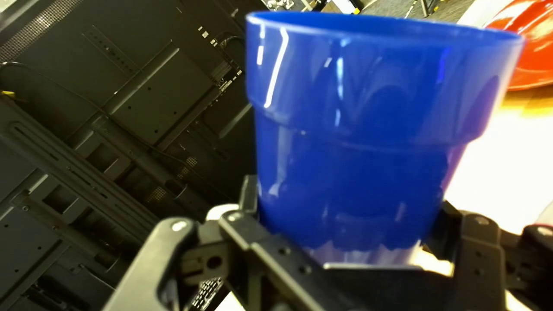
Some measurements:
1. Tell which is farther away: the point at x=351, y=241 or the point at x=531, y=30.
The point at x=531, y=30.
2. How much is the distance from the point at x=362, y=173 to the point at x=163, y=60?
Roughly 968 mm.
3. Order the point at x=362, y=173 and the point at x=163, y=60 by distance to the camera: which is closest?
The point at x=362, y=173.
4. Compute the depth of the point at x=274, y=77 in camera coordinates.
Roughly 91 mm.
